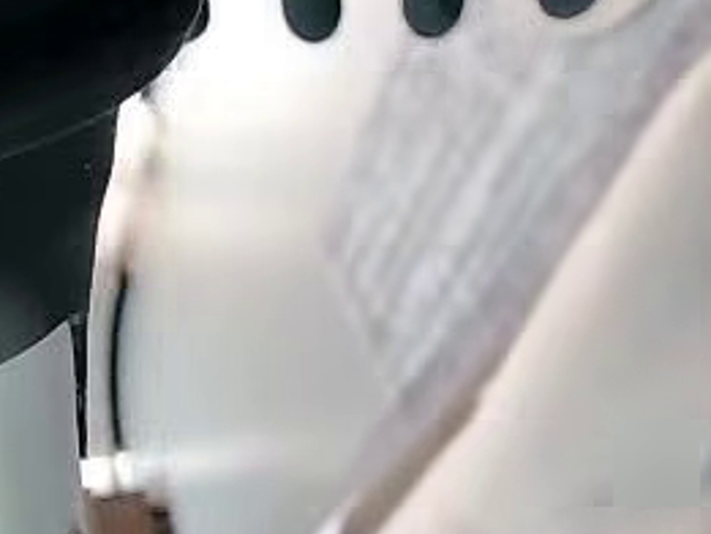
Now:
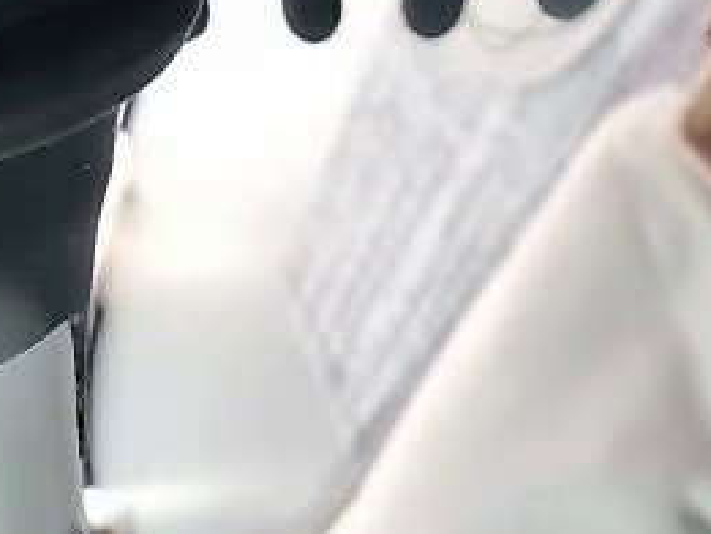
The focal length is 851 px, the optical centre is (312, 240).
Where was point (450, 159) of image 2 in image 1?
[501, 114]
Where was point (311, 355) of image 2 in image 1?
[353, 315]
